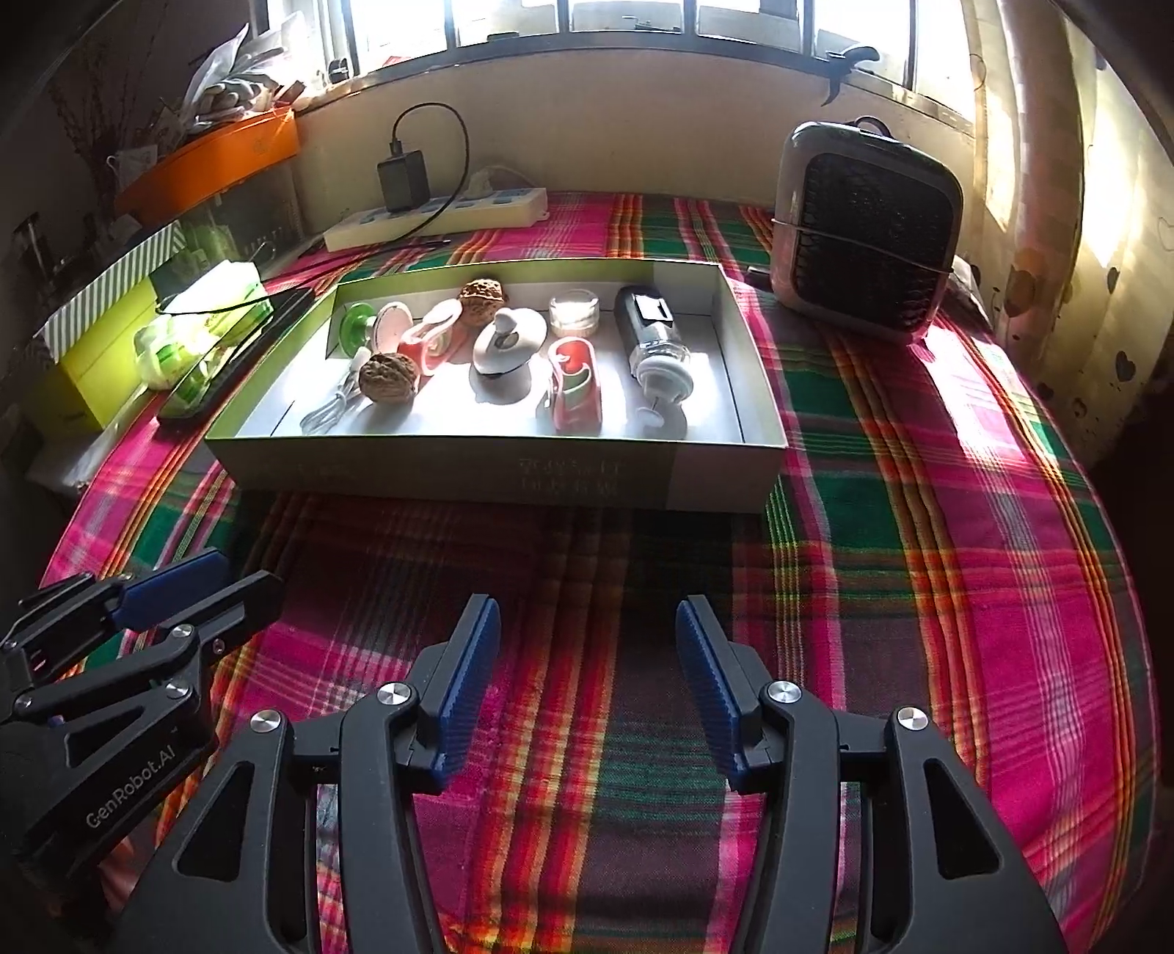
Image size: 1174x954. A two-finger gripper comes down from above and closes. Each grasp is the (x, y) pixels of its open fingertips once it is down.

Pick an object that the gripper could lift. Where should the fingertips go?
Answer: [[455, 366], [569, 346]]

